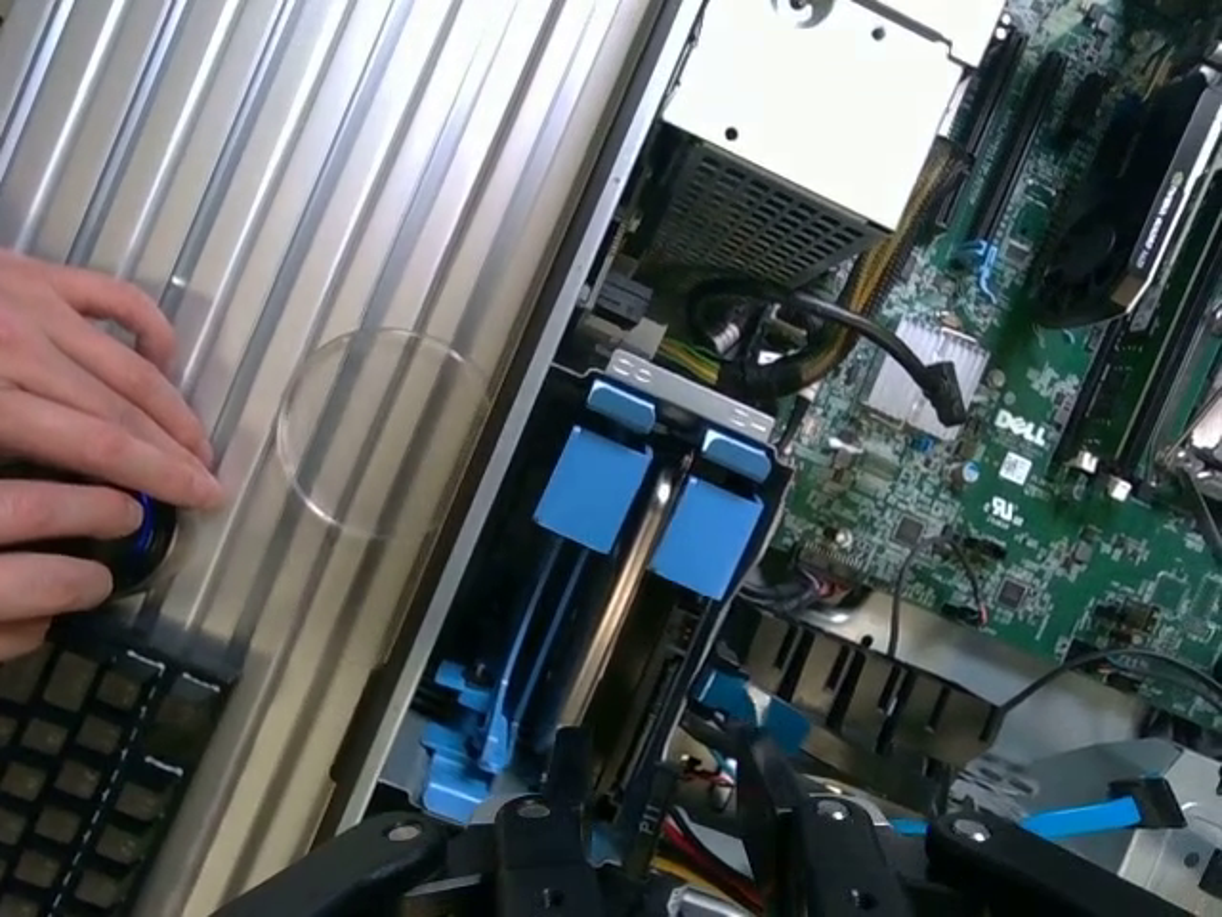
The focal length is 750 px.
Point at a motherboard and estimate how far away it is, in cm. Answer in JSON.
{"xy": [1096, 554], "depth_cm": 35.0}
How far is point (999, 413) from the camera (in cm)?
34.0
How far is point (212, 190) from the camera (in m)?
0.325
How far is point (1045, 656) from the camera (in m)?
0.351
